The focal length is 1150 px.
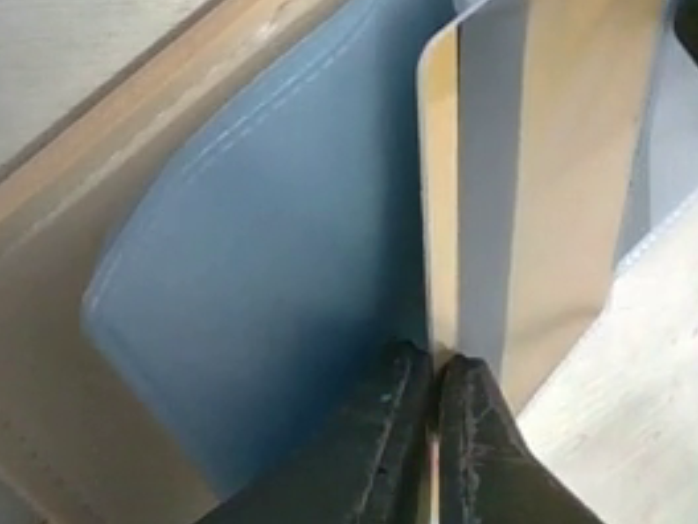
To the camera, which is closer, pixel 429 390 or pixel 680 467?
pixel 429 390

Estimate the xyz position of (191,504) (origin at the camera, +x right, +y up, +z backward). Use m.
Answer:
(-0.019, -0.030, -0.144)

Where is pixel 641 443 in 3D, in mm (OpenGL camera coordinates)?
(79, -49, -303)

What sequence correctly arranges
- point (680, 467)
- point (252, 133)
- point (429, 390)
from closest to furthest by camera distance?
1. point (252, 133)
2. point (429, 390)
3. point (680, 467)

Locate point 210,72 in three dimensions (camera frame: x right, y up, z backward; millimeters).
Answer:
(-13, 18, -109)

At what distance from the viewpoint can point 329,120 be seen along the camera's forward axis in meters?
0.12

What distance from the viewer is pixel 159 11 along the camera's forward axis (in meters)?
0.10

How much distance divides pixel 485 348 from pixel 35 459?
0.221 feet

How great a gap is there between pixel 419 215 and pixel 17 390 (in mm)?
52

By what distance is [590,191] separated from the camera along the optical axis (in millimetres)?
169

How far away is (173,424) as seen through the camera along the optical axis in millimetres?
126

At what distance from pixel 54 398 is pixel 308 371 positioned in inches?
1.31

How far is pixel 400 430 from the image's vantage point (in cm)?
11.5

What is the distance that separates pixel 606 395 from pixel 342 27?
16.5 centimetres

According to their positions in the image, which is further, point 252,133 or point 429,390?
point 429,390

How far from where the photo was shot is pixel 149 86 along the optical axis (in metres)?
0.10

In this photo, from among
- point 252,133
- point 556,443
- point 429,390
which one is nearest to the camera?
point 252,133

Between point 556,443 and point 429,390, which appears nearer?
point 429,390

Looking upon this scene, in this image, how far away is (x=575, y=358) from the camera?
0.23 m

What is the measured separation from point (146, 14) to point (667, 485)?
0.29 meters

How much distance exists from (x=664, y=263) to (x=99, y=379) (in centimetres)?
15.5

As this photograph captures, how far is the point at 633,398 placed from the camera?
0.27m

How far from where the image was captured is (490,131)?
139 millimetres
